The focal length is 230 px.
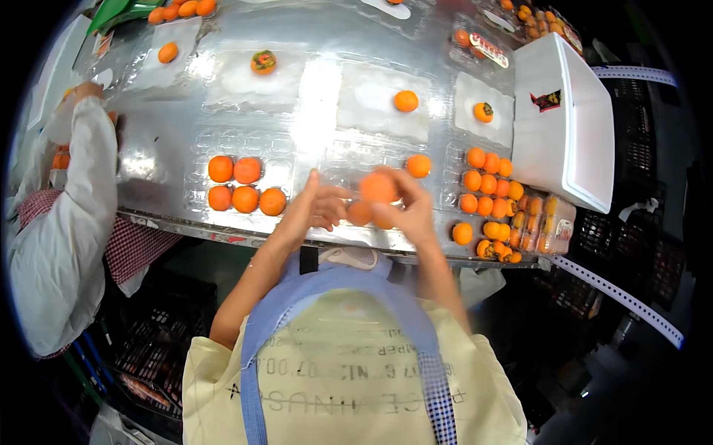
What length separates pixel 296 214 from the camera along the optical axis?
29.3 centimetres

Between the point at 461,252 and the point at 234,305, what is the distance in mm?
509

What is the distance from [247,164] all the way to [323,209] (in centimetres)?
15.8

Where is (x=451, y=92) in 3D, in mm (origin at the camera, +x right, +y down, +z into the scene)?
(229, -299, 435)

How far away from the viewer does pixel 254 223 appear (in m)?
0.423

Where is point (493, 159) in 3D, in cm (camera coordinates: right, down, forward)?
(33.4, -14.7, 45.6)

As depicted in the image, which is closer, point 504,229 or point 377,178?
point 377,178

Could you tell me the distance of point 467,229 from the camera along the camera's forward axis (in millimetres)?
488

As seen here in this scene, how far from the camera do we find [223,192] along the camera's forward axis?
367mm

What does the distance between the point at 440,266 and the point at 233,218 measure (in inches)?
15.27

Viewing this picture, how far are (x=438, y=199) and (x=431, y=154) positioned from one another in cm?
10.3

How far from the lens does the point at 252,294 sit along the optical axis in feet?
0.974

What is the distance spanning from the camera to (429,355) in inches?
7.37

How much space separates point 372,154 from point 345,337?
344 millimetres

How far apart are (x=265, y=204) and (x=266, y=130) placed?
0.144 m

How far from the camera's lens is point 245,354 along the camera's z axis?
18.1cm

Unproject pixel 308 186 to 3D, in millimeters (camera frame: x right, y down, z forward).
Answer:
(-59, -46, 301)

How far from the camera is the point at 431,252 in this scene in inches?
12.50

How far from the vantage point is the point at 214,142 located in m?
0.361
